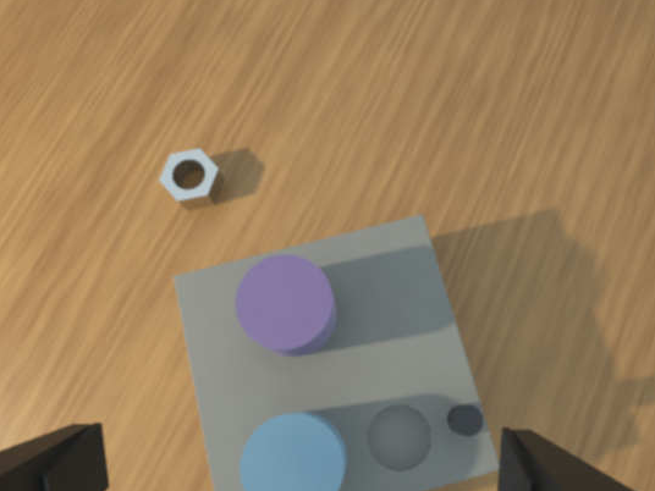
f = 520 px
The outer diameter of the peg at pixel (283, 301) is 0.053 metres.
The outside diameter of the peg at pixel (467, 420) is 0.018 metres.
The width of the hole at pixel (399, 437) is 0.039 metres.
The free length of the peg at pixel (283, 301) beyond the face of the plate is 0.042 metres.
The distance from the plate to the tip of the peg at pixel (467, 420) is 0.019 metres.
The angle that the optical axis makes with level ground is 72°.
